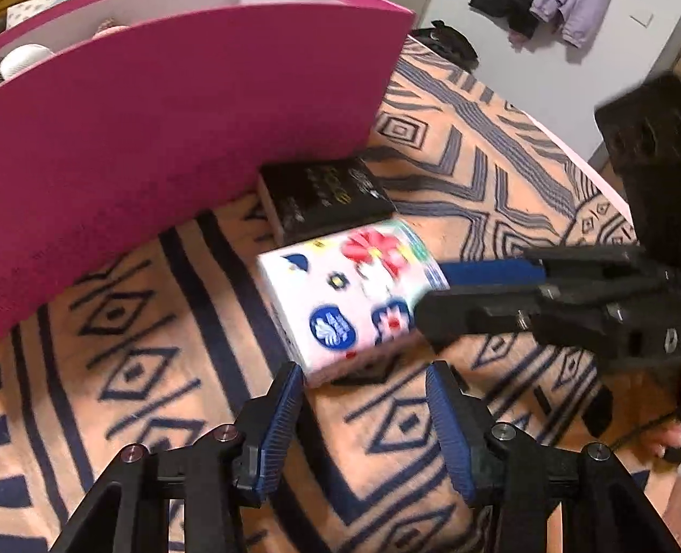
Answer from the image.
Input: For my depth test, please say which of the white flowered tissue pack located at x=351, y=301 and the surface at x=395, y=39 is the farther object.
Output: The surface at x=395, y=39, it's more distant.
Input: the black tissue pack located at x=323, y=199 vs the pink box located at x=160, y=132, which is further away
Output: The black tissue pack sits farther back.
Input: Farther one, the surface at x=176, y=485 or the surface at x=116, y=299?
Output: It would be the surface at x=116, y=299.
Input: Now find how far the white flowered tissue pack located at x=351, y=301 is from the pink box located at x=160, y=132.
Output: It comes to 4.1 inches.
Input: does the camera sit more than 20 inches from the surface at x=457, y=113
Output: no
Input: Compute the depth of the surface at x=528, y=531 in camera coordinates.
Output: 1.6 inches from the camera.
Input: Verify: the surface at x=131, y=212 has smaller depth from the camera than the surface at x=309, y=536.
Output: no
